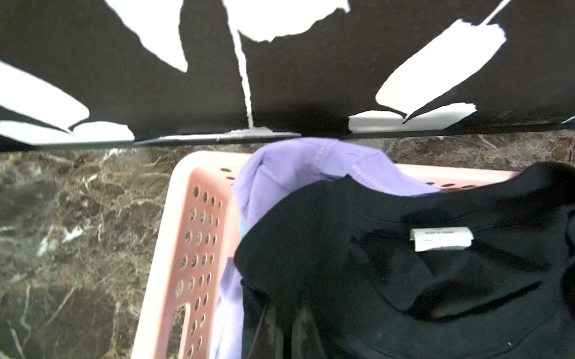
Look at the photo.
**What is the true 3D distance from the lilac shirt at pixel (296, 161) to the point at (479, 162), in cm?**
Approximately 23.5 cm.

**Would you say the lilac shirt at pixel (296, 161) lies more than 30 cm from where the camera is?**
nope

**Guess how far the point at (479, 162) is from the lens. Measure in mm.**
Roughly 225 mm.

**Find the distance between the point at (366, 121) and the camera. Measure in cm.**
I'd say 23.4 cm.

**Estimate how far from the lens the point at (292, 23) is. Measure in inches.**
It's about 5.1 in away.

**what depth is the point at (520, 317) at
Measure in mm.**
About 122 mm.

